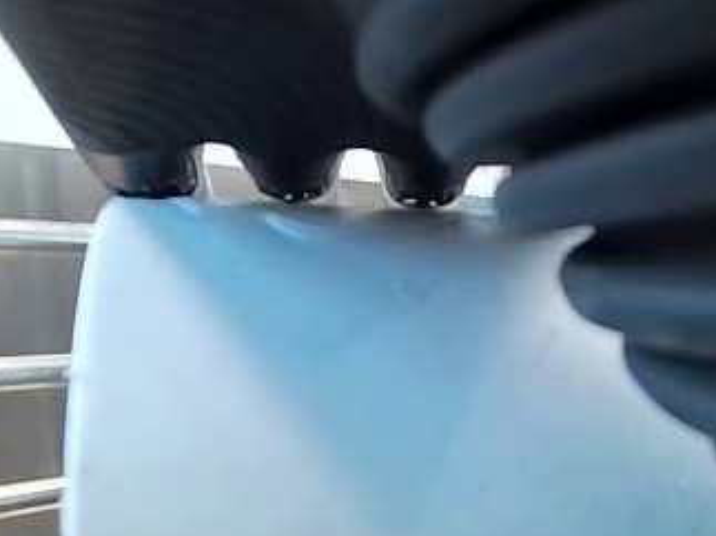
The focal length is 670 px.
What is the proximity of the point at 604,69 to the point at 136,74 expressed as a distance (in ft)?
0.165

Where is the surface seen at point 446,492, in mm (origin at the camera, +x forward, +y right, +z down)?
(69, 10, 24)

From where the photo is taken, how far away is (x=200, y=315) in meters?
0.079

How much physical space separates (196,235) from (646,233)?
0.052 meters

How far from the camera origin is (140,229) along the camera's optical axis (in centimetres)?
8.7

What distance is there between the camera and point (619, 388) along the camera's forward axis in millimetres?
72

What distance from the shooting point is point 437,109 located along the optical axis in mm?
67

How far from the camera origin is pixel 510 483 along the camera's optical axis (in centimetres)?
6.9

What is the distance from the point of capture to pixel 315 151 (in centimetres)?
8.6

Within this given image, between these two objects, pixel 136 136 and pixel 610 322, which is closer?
pixel 610 322

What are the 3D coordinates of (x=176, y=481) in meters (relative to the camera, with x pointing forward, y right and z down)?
(0.072, -0.019, 0.023)

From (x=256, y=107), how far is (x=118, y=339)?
0.031 metres

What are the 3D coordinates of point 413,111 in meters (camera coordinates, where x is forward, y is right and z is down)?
(0.071, 0.006, -0.016)

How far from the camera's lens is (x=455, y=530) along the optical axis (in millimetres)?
68

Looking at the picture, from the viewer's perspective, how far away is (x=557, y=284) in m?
0.075

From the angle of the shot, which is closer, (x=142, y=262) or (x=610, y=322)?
(x=610, y=322)

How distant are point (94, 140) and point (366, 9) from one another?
0.144 feet

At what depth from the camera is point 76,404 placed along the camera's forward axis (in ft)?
0.250

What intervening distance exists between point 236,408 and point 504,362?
0.098ft
